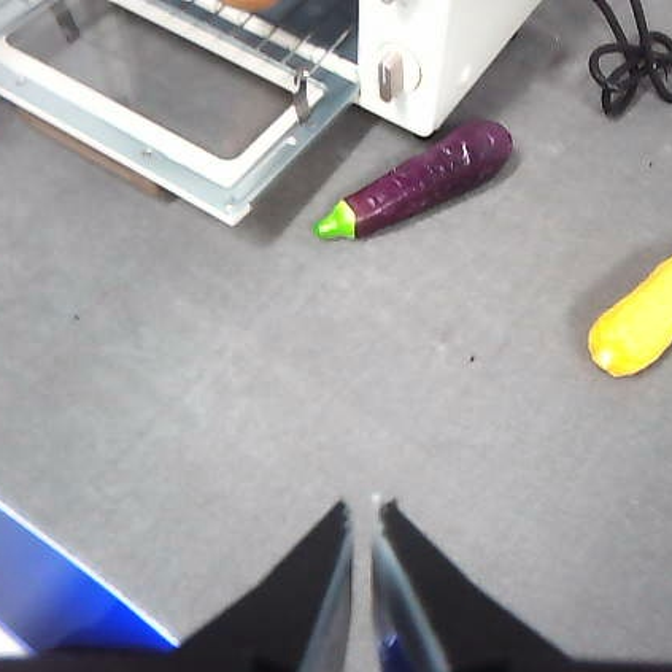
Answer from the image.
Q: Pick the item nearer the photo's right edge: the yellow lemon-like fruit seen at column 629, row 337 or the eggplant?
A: the yellow lemon-like fruit
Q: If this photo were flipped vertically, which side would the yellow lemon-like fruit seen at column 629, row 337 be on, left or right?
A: right
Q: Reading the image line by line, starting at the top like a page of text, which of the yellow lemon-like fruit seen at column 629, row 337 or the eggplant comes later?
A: the yellow lemon-like fruit
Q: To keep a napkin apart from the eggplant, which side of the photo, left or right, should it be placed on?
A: left
